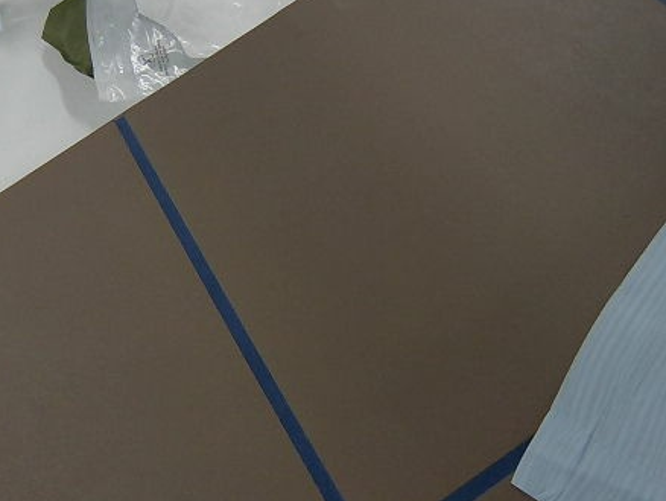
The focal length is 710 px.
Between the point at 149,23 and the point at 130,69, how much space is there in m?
0.06

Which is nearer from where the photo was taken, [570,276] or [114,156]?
[570,276]

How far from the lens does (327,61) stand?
57.1 cm

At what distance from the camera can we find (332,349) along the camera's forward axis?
474 millimetres

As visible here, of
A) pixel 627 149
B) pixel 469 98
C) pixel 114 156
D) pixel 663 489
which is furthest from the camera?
pixel 114 156

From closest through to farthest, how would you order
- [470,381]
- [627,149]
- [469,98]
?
[470,381] < [627,149] < [469,98]

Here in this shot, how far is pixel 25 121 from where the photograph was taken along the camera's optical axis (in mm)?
758

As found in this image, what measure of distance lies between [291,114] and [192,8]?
0.834 ft

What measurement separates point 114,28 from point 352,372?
1.498 ft

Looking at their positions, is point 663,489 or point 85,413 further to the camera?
point 85,413

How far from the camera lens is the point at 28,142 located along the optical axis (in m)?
0.74

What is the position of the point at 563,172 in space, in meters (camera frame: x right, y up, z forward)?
(0.159, 0.054, 0.487)

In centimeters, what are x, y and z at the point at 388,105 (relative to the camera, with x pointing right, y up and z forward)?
(4.3, 11.1, 54.0)

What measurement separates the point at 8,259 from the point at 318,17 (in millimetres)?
321

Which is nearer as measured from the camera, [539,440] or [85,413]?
[539,440]

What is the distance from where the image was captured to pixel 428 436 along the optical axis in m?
0.44

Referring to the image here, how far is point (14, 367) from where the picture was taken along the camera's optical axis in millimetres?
522

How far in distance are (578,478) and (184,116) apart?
39.4 centimetres

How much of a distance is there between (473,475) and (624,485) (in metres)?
0.08

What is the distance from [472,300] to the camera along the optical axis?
0.47 m

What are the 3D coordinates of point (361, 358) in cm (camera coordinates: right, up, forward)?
(1.8, -7.0, 46.7)

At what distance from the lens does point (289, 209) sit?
52.3 cm

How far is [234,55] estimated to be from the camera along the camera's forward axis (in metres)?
0.59
